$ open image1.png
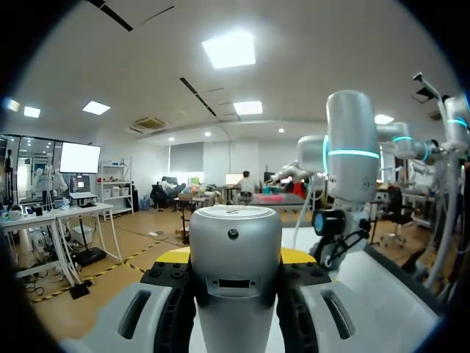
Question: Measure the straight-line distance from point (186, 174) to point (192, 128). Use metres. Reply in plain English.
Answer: My estimate is 1.70 m.

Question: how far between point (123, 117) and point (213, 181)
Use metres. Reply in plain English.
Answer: 3.43 m

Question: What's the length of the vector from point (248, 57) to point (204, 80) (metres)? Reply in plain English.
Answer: Roughly 0.90 m in a straight line.

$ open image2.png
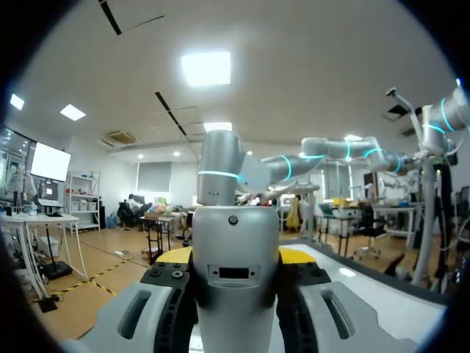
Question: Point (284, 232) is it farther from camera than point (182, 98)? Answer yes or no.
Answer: yes

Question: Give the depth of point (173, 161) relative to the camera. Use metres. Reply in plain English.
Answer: Around 4.99 m.

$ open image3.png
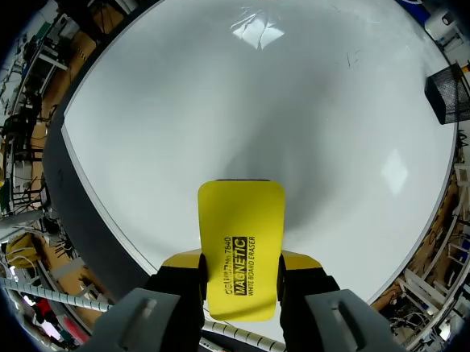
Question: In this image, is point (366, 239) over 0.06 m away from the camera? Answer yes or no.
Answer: yes

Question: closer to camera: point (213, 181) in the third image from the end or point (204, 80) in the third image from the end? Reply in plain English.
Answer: Looks like point (204, 80) in the third image from the end.

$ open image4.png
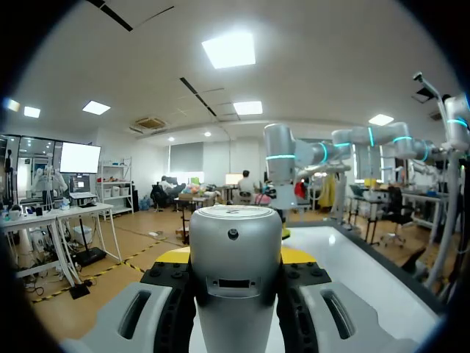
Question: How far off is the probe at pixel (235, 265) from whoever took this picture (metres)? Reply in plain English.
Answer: Looks like 0.07 m.

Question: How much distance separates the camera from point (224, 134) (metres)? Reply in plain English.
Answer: Around 4.86 m.

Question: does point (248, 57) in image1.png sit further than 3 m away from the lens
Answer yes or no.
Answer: no

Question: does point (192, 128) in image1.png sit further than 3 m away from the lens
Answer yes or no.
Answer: yes

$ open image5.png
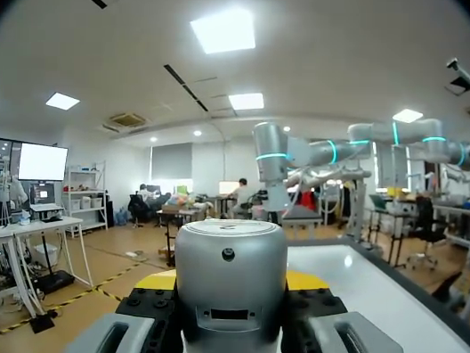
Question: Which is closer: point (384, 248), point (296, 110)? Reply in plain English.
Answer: Point (384, 248) sits closer.

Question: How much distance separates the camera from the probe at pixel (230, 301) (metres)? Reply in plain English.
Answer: It's about 0.06 m away.

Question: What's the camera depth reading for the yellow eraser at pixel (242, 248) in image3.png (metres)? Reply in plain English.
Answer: About 0.09 m from the camera.

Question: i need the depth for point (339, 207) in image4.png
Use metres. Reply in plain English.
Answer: 2.01 m from the camera.

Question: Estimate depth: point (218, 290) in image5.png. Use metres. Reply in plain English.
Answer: The camera is 0.06 m from point (218, 290) in image5.png.

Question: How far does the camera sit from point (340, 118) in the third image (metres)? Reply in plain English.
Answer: That's 0.14 m.

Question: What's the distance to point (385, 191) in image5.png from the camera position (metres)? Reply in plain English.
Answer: Estimated at 3.72 m.

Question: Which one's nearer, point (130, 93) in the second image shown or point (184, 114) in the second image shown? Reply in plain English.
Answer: It looks like point (130, 93) in the second image shown is nearer.

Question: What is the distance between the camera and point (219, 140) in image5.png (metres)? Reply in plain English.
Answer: I'd say 5.19 m.

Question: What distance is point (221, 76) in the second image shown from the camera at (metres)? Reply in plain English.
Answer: Looks like 1.71 m.

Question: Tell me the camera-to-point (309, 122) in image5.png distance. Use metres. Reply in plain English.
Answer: I'd say 4.05 m.

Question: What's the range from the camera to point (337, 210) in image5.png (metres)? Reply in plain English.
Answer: 4.04 m or so.

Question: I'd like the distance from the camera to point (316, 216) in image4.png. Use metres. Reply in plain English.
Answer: Around 3.49 m.

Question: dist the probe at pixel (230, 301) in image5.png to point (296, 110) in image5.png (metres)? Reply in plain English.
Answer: About 4.14 m.

